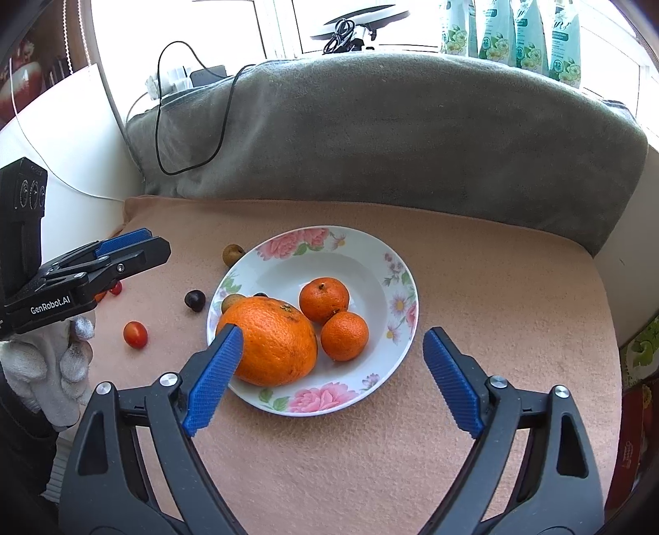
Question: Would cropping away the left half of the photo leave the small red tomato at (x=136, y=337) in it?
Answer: no

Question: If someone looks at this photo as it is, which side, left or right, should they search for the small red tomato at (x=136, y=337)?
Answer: left

